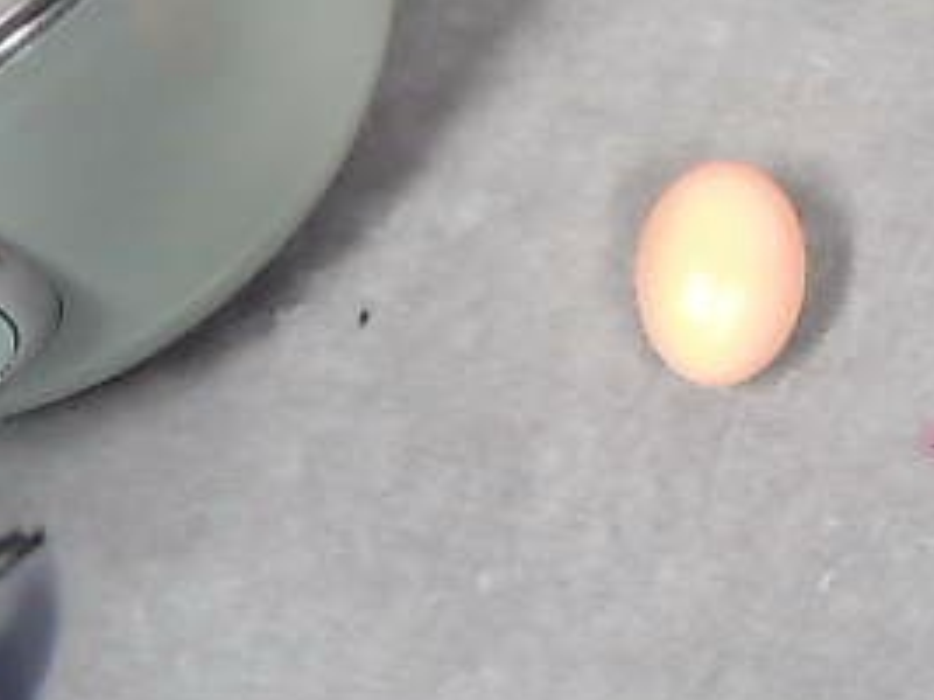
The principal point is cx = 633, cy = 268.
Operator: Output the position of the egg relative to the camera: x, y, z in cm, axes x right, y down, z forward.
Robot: (2.3, -0.5, 38.4)
